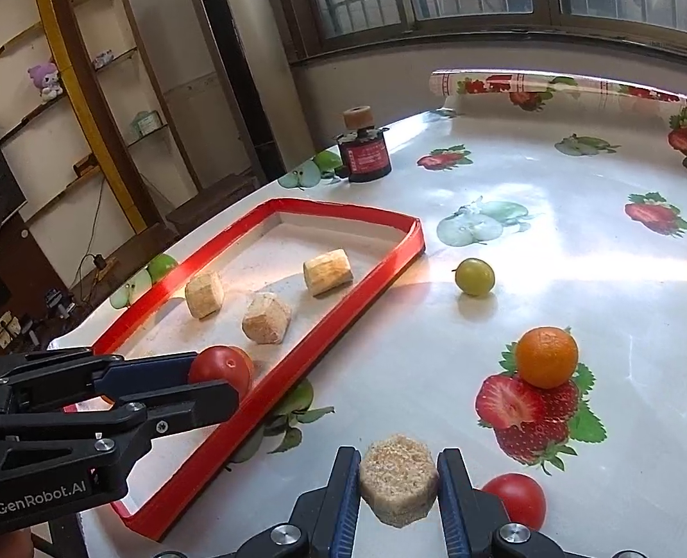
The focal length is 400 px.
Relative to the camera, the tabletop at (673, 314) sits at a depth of twenty centimetres.
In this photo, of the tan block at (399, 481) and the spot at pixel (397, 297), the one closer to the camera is the tan block at (399, 481).
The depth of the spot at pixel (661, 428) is fifteen centimetres.
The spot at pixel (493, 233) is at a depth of thirty-two centimetres.
